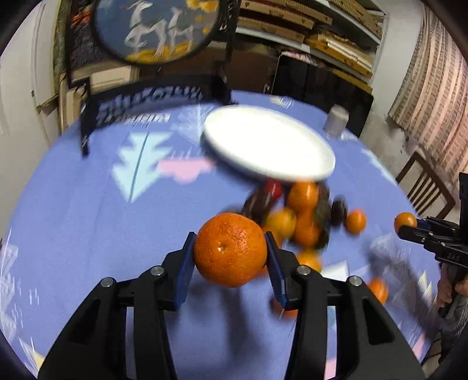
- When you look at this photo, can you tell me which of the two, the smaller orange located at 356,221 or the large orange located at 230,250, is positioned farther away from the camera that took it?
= smaller orange
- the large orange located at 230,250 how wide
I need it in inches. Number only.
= 1.7
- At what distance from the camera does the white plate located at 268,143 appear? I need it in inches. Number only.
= 13.7
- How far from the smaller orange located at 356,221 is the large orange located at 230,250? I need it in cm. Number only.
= 22.3
